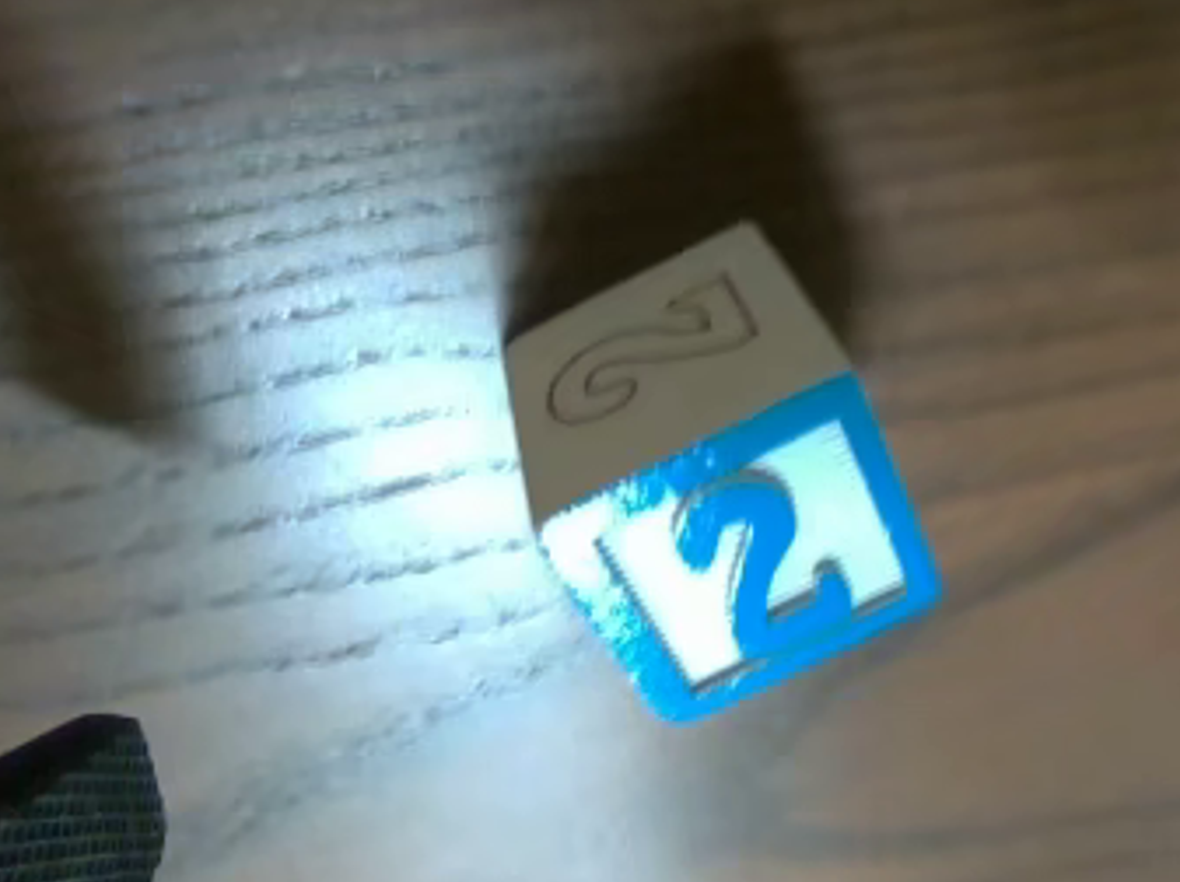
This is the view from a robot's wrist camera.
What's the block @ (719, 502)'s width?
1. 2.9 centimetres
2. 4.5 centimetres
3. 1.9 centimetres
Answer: 1
